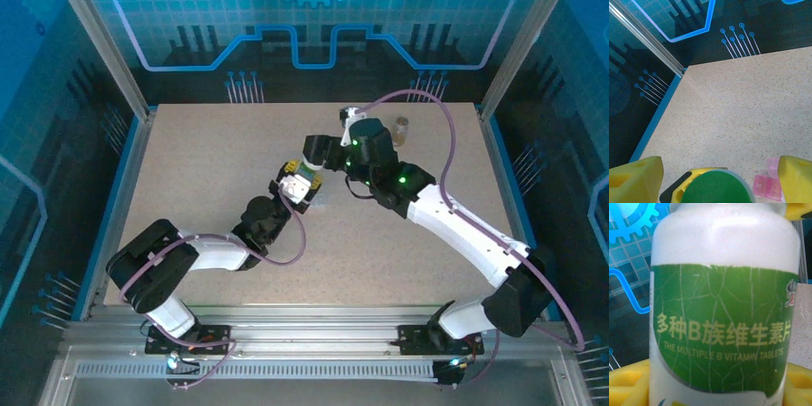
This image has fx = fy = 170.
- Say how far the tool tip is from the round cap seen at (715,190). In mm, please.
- 13 millimetres
